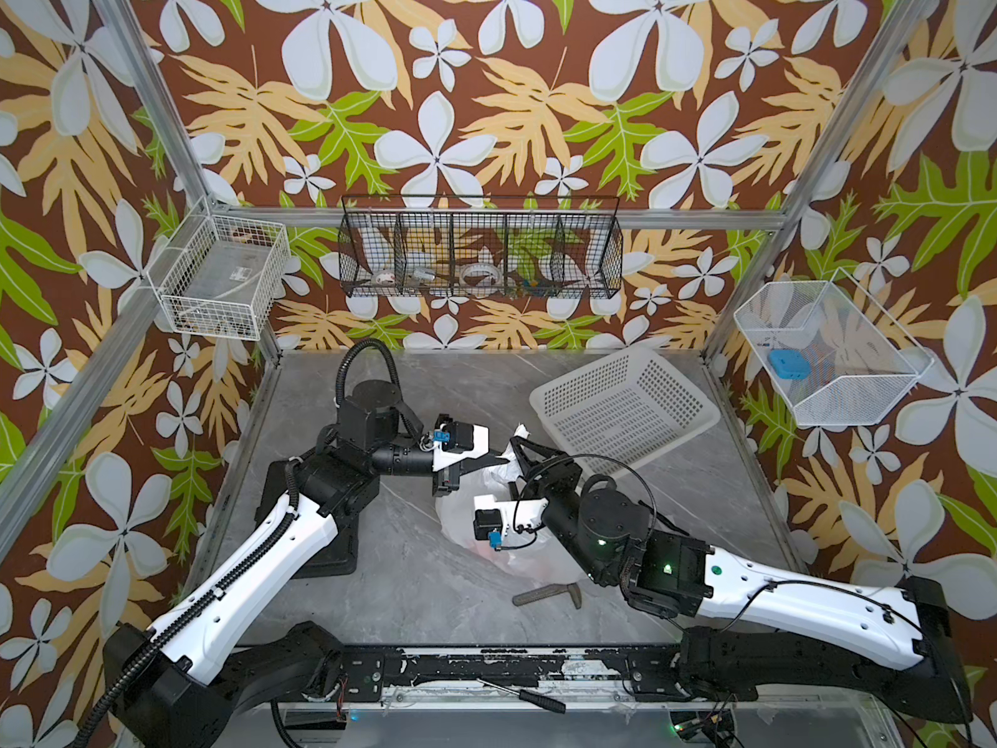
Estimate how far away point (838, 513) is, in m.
0.825
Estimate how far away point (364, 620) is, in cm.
81.8
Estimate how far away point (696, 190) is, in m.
0.922
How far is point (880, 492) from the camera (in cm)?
74.0
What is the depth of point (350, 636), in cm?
80.0
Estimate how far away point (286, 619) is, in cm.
81.9
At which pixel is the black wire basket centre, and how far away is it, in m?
(422, 245), 1.009 m
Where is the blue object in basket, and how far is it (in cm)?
(789, 364), 84.1 cm
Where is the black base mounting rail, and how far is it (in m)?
(653, 664), 0.766 m
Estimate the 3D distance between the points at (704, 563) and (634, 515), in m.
0.105
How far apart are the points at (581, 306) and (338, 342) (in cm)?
65.3
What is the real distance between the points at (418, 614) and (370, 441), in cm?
44.4
